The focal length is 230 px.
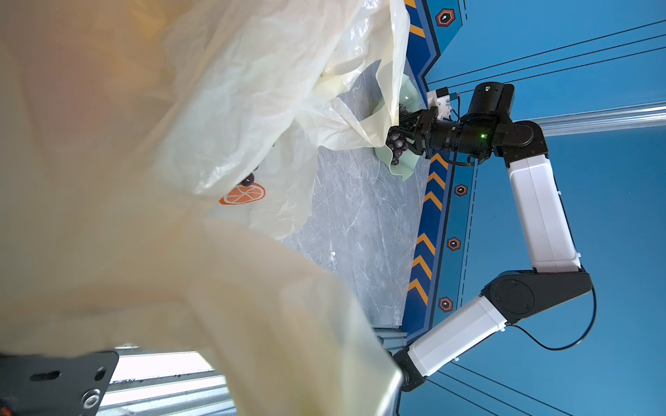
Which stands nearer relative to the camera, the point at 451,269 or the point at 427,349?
the point at 427,349

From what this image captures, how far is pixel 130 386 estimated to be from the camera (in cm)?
23.8

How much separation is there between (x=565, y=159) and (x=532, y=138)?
53.0cm

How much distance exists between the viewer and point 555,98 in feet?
2.305

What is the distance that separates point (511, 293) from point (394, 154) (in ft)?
1.118

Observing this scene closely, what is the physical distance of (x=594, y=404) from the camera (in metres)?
0.547

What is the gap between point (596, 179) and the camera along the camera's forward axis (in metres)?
0.679

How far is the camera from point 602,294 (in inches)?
23.62

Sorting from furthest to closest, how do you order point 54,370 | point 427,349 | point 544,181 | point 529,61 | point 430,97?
1. point 529,61
2. point 430,97
3. point 427,349
4. point 544,181
5. point 54,370

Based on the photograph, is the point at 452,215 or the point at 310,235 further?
the point at 452,215

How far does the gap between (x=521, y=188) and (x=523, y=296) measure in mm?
164

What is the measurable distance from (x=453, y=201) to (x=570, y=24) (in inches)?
20.44

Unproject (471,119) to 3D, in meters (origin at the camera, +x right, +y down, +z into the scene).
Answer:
(0.295, -0.159, 0.467)

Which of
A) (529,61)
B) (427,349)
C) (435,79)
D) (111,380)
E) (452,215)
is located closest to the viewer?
(111,380)

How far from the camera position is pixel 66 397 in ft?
0.640

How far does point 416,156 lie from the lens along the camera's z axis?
2.059 ft

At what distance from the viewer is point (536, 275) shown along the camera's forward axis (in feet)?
1.184

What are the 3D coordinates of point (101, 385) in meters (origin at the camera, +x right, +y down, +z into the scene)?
(-0.203, 0.155, 0.212)

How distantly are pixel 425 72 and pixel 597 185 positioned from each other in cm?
58.2

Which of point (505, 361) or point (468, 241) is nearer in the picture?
point (505, 361)

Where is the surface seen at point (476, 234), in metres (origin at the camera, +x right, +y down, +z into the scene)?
(0.525, 0.097, 0.806)

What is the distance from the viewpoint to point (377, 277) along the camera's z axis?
0.628 meters

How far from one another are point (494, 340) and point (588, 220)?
0.416 meters
